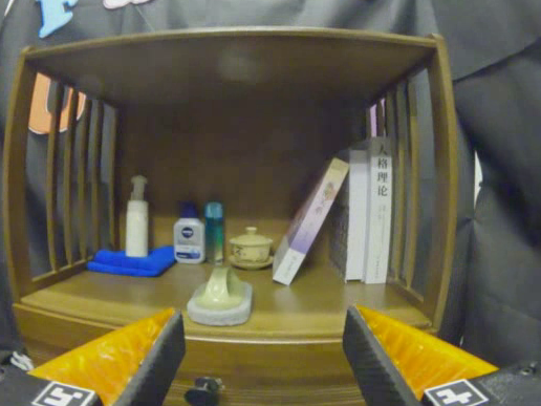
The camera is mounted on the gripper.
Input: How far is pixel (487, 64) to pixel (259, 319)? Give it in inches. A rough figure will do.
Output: about 39 in
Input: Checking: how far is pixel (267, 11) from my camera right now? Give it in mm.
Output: about 1026 mm
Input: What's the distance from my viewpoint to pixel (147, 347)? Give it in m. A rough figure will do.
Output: about 0.11 m
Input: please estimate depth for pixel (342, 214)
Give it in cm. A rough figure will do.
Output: about 57 cm
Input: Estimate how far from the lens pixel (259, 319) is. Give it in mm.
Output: about 397 mm
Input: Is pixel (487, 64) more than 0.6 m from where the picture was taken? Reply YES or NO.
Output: YES
